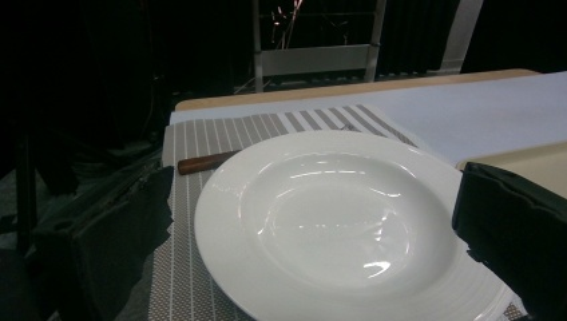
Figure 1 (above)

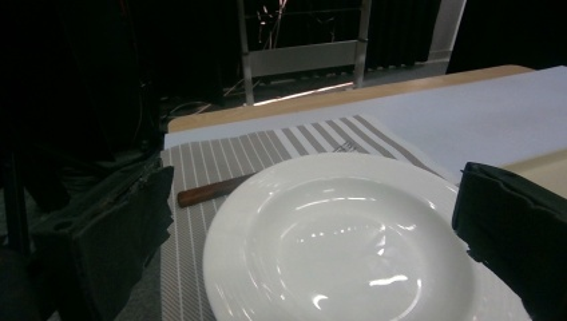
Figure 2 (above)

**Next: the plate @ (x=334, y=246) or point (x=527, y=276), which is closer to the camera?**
point (x=527, y=276)

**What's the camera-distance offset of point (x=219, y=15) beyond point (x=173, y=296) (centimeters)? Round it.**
138cm

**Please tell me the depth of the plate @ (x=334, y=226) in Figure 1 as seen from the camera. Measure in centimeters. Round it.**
23cm

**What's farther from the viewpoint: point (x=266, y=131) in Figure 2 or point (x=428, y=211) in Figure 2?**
point (x=266, y=131) in Figure 2

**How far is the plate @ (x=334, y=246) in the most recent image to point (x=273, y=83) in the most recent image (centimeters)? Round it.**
201cm

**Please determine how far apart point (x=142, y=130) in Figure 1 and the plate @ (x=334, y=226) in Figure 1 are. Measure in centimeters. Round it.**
143cm

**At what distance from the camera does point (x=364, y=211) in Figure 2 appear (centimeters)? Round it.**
26cm

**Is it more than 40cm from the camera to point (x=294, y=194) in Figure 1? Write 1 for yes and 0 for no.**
0

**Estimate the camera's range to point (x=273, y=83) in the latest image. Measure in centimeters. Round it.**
214cm

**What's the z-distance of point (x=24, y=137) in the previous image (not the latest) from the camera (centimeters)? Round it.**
103cm

